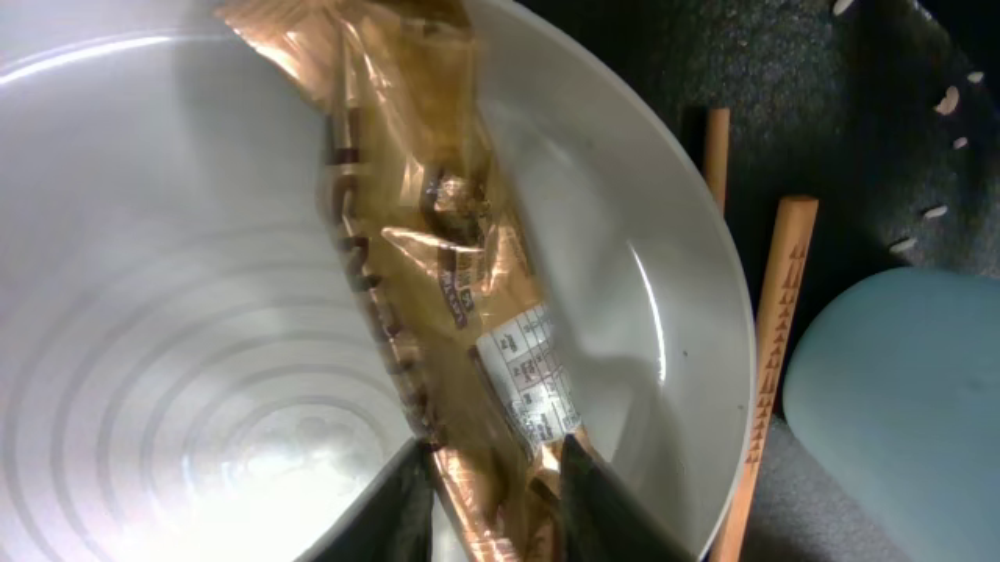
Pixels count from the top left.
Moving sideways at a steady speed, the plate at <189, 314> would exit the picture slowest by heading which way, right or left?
right

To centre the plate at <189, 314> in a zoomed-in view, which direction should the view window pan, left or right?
left

